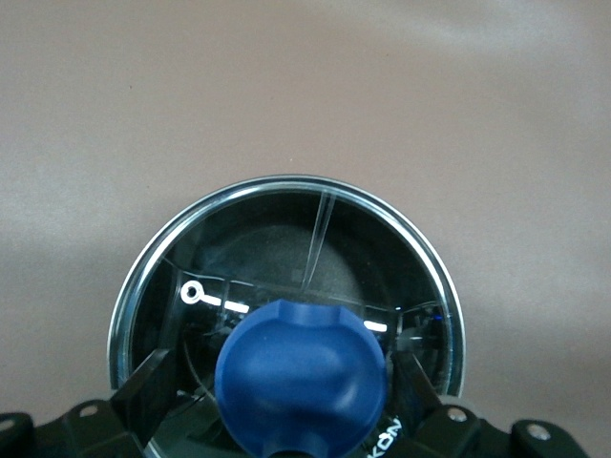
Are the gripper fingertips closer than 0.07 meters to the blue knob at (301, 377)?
Yes
